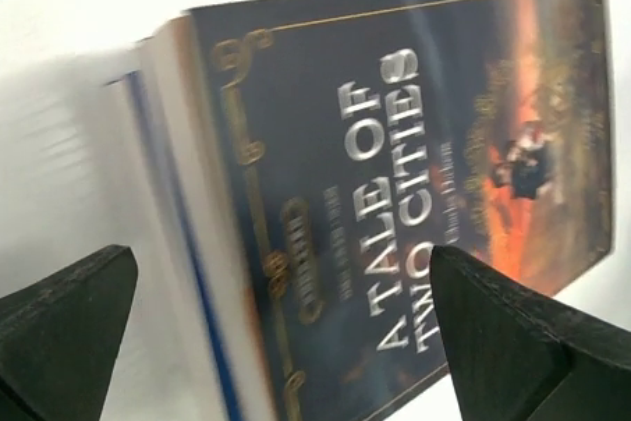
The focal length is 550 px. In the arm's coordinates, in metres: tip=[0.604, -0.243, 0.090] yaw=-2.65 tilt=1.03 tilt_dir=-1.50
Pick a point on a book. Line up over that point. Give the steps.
Book: pixel (355, 128)
Where the gripper would land: (272, 253)
Gap right in the picture: about 0.027 m
Gap up in the picture: about 0.037 m
Picture right, in the arm's axes = (cos(yaw), sin(yaw)) = (cos(-2.65), sin(-2.65)) = (-0.882, -0.472)
Picture up, in the arm's axes = (-sin(yaw), cos(yaw)) = (0.472, -0.882)
Move = gap right * picture right + gap up * picture up = 0.027 * (-0.882, -0.472) + 0.037 * (0.472, -0.882) = (-0.006, -0.045) m
New position = tip + move = (0.604, -0.243) + (-0.006, -0.045) = (0.598, -0.288) m
Length of the move = sqrt((-0.006)^2 + (-0.045)^2) = 0.045 m
Lined up to begin with (within 0.02 m)? 0.045 >= 0.02, so no
